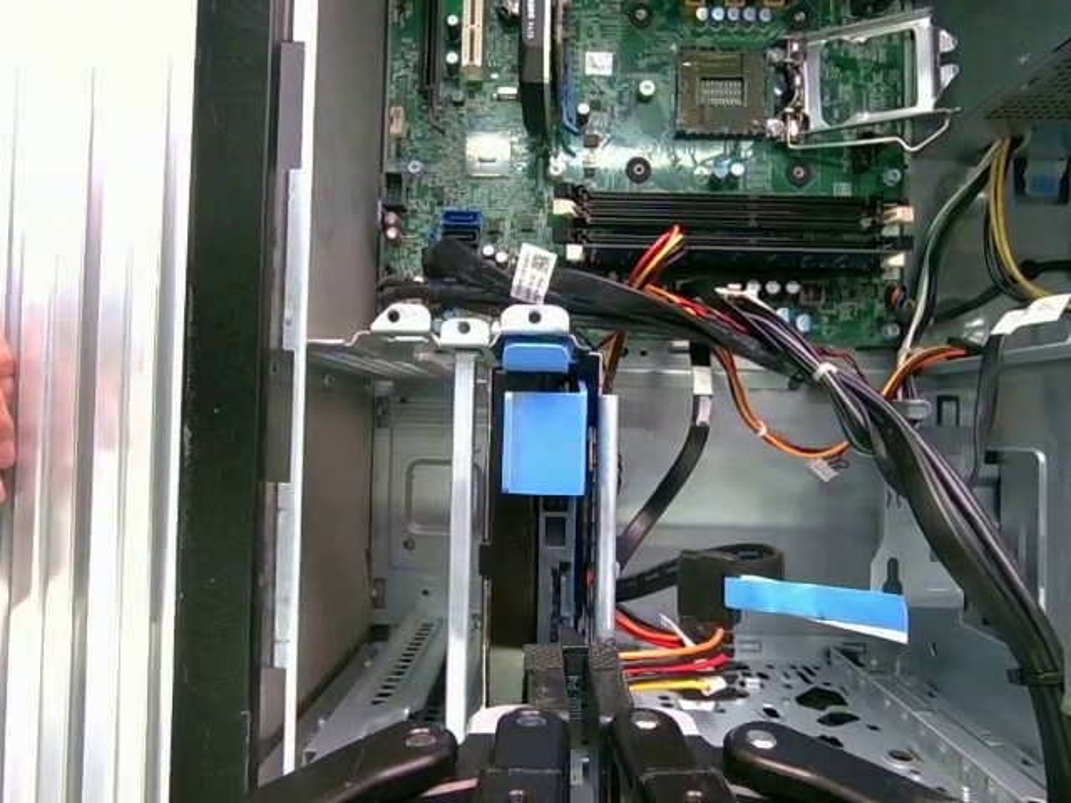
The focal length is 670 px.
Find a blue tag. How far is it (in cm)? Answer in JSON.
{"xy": [815, 604], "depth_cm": 12.5}
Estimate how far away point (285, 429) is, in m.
0.16
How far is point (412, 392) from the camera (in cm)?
32.2
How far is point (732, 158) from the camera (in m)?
0.31
